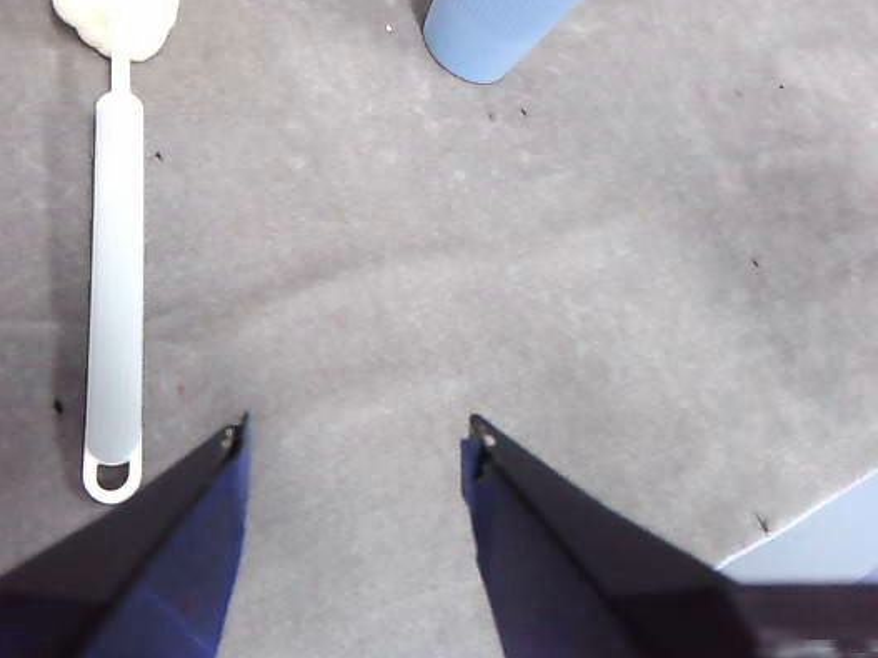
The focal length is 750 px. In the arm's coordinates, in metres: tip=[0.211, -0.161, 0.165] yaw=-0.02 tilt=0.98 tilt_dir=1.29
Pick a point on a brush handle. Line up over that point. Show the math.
Brush handle: at (117, 289)
Going straight down, the gripper lands at: (195, 604)
Error right in the picture: about -0.045 m
Error up in the picture: about 0.105 m
Picture right, in the arm's axes = (cos(yaw), sin(yaw)) = (cos(-0.02), sin(-0.02)) = (1.000, -0.020)
Picture up, in the arm's axes = (-sin(yaw), cos(yaw)) = (0.020, 1.000)
Move = error right * picture right + error up * picture up = -0.045 * (1.000, -0.020) + 0.105 * (0.020, 1.000) = (-0.043, 0.106) m
New position = tip + move = (0.211, -0.161) + (-0.043, 0.106) = (0.168, -0.055) m
Distance to move = sqrt((-0.043)^2 + 0.106^2) = 0.114 m
Lined up before moving (within 0.02 m)? 0.114 >= 0.02, so no
